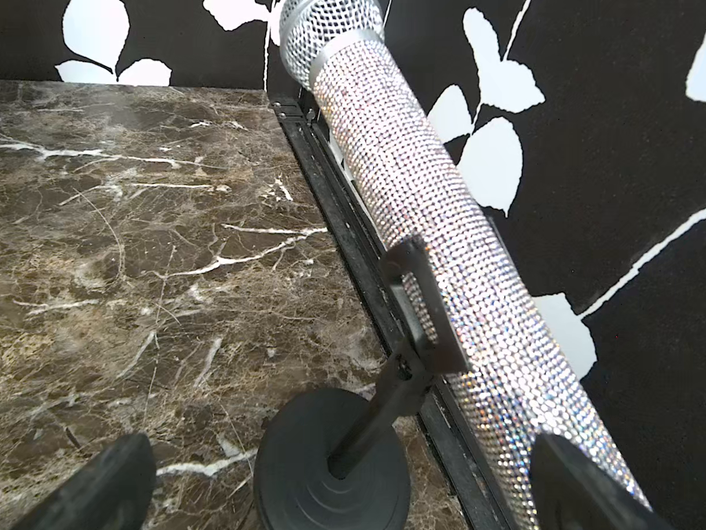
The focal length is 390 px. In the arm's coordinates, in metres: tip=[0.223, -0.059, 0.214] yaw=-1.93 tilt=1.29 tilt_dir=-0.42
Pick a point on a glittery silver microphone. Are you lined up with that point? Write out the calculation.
Glittery silver microphone: pixel (520, 396)
Going straight down, the gripper lands: below the image
Error right in the image: about 0.060 m
Error up in the image: about 0.022 m
Image right, in the arm's axes = (cos(yaw), sin(yaw)) = (cos(-1.93), sin(-1.93)) = (-0.352, -0.936)
Image up, in the arm's axes = (-sin(yaw), cos(yaw)) = (0.936, -0.352)
Move = error right * image right + error up * image up = 0.060 * (-0.352, -0.936) + 0.022 * (0.936, -0.352) = (-0.001, -0.064) m
New position = tip + move = (0.223, -0.059) + (-0.001, -0.064) = (0.222, -0.123) m
Length of the move = sqrt((-0.001)^2 + (-0.064)^2) = 0.064 m
Lined up (within 0.02 m)? 0.064 >= 0.02, so no
